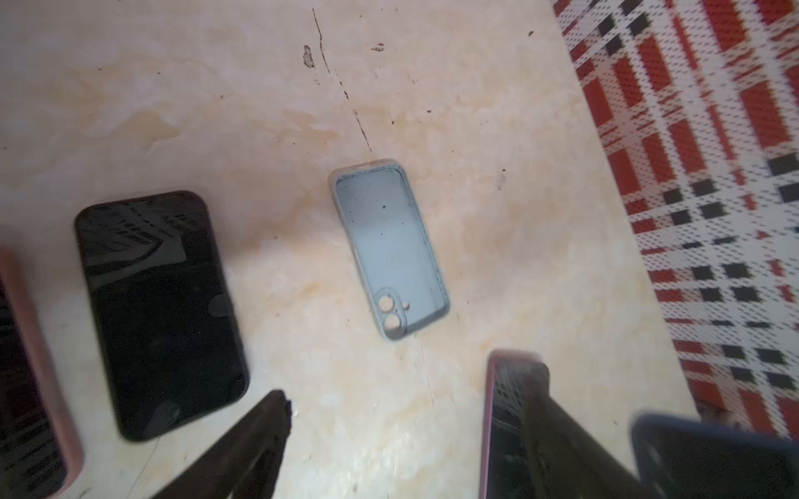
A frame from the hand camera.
Question: Given a maximum jaw aperture of 10 cm, is the phone case @ (389, 250) narrow enough to be grasped between the jaws?
Answer: yes

Question: Should the bare black phone go left or right if it is to be horizontally centred in this photo?
Answer: right

Question: is the bare black phone left or right of the phone case @ (389, 250) in this picture?
Answer: left

